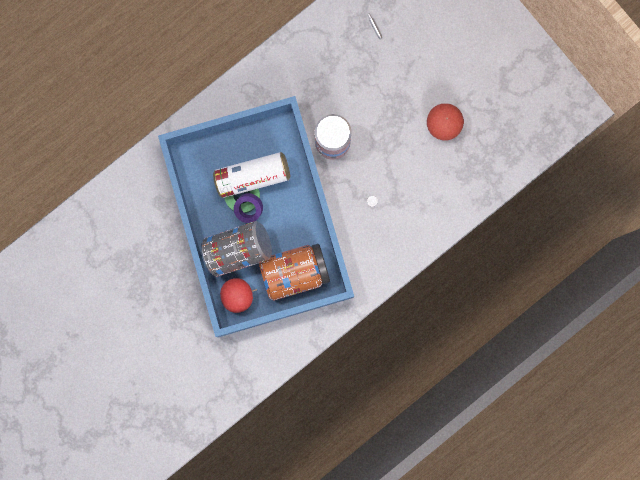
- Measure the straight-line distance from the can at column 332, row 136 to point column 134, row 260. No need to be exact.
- ~0.4 m.
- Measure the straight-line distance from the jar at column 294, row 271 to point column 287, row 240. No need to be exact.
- ~0.1 m.
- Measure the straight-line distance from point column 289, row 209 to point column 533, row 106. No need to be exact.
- ~0.5 m.
